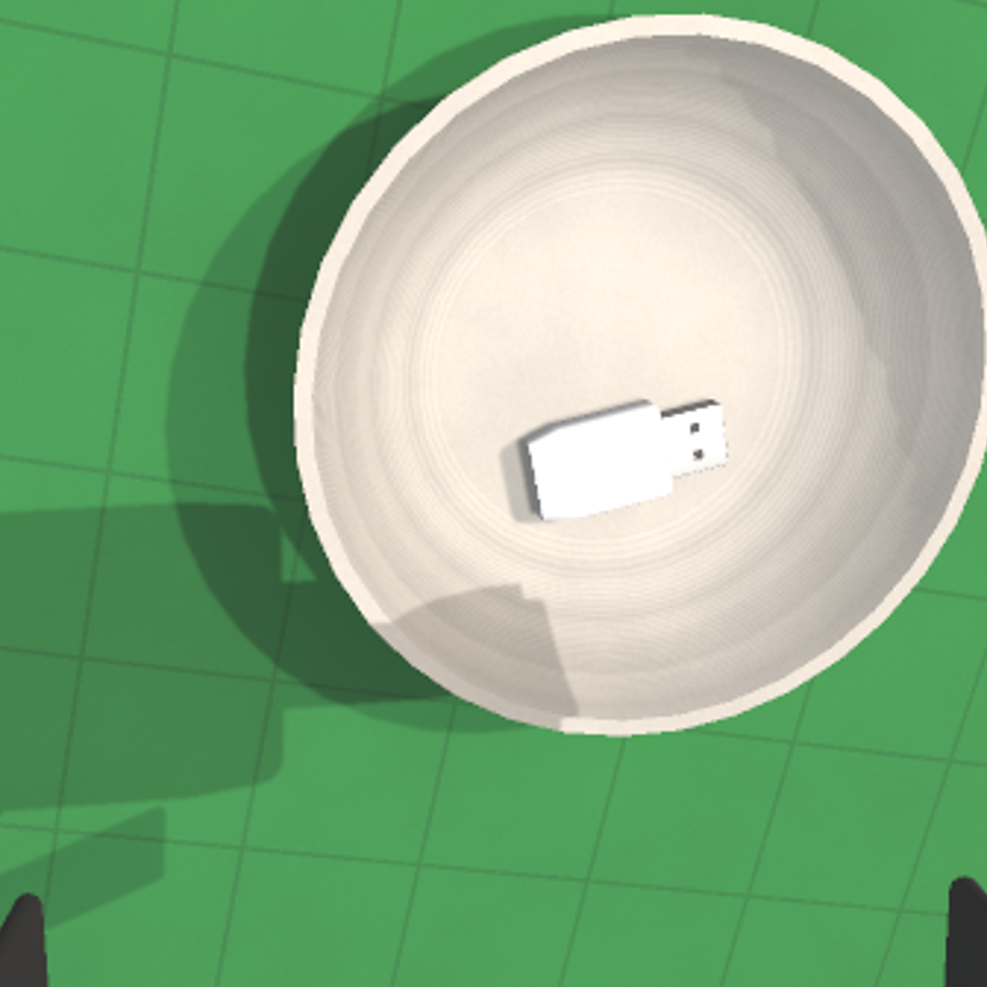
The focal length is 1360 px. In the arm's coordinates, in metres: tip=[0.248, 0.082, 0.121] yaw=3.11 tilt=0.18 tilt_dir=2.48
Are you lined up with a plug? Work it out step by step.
Plug: pixel (621, 456)
Going straight down, the gripper lands at: (351, 570)
Error right in the image ≈ 0.049 m
Error up in the image ≈ 0.023 m
Image right, in the arm's axes = (cos(yaw), sin(yaw)) = (cos(3.11), sin(3.11)) = (-1.000, 0.032)
Image up, in the arm's axes = (-sin(yaw), cos(yaw)) = (-0.032, -1.000)
Move = error right · image right + error up · image up = 0.049 · (-1.000, 0.032) + 0.023 · (-0.032, -1.000) = (-0.050, -0.021) m
New position = tip + move = (0.248, 0.082) + (-0.050, -0.021) = (0.198, 0.061) m
Distance to move = √((-0.050)² + (-0.021)²) = 0.054 m
Lined up (within 0.02 m)? 0.054 ≥ 0.02, so no
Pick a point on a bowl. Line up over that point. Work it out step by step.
Bowl: pixel (665, 289)
Going straight down, the gripper lands at: (351, 570)
Error right in the image ≈ 0.059 m
Error up in the image ≈ 0.052 m
Image right, in the arm's axes = (cos(yaw), sin(yaw)) = (cos(3.11), sin(3.11)) = (-1.000, 0.032)
Image up, in the arm's axes = (-sin(yaw), cos(yaw)) = (-0.032, -1.000)
Move = error right · image right + error up · image up = 0.059 · (-1.000, 0.032) + 0.052 · (-0.032, -1.000) = (-0.061, -0.050) m
New position = tip + move = (0.248, 0.082) + (-0.061, -0.050) = (0.187, 0.032) m
Distance to move = √((-0.061)² + (-0.050)²) = 0.079 m
Lined up to begin with (within 0.02 m)? 0.079 ≥ 0.02, so no
